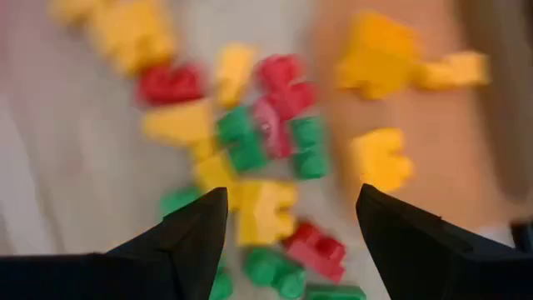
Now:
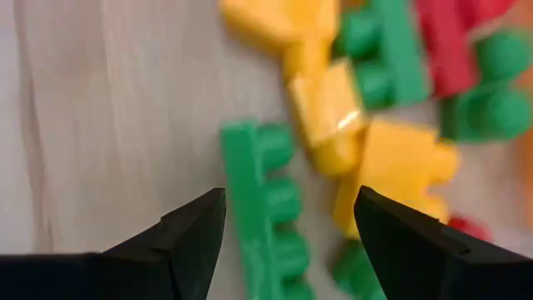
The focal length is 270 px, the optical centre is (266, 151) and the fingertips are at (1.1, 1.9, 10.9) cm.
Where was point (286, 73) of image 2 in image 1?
[193, 158]
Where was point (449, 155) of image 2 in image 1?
[289, 191]
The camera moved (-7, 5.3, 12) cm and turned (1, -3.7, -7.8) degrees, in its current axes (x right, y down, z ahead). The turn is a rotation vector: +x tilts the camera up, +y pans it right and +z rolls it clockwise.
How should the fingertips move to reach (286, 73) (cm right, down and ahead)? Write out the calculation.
Match in image 1: (193, 158)
Lens distortion: small
Without the rotation = (193, 158) rotated by (-1, 3.7, 7.8) degrees = (211, 154)
Disparity in y = 154 - 73 = 81 px
Pixels from centre = 154 - 151 = 3 px
Depth = (focal length × move down - pixels from centre × move ahead) / disparity = (270 × 5.3 - 3 × 12) / 81 = (1431 - 36) / 81 = 1395 / 81 = 17.2 cm
Right of the camera = (x - centre x) × depth / focal length = (286 - 266) × 17.2 / 270 = 1.3 cm
Down from the camera = (y - centre y) × depth / focal length = (73 - 151) × 17.2 / 270 = -5.0 cm
From the fingertips = (right, down, depth) - fingertips = (1.3, -5.0, 17.2) - (1.1, 1.9, 10.9) = (0.2, -6.9, 6.3) cm
Is that point where the fingertips would close? no
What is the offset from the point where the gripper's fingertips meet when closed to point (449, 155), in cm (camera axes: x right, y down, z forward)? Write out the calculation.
Match in image 1: (289, 191)
Lens distortion: small
Without the rotation = (289, 191) rotated by (-1, 3.7, 7.8) degrees = (301, 200)
Disparity in x = 301 - 449 = -148 px
Pixels from centre = 301 - 266 = 35 px
Depth = (focal length × move right - pixels from centre × move ahead) / disparity = (270 × (-7) - 35 × 12) / (-148) = (-1890 - 420) / (-148) = -2310 / (-148) = 15.6 cm
Right of the camera = (x - centre x) × depth / focal length = (449 - 266) × 15.6 / 270 = 10.6 cm
Down from the camera = (y - centre y) × depth / focal length = (155 - 151) × 15.6 / 270 = 0.2 cm
From the fingertips = (right, down, depth) - fingertips = (10.6, 0.2, 15.6) - (1.1, 1.9, 10.9) = (9.5, -1.7, 4.7) cm
Is that point where the fingertips would close? no
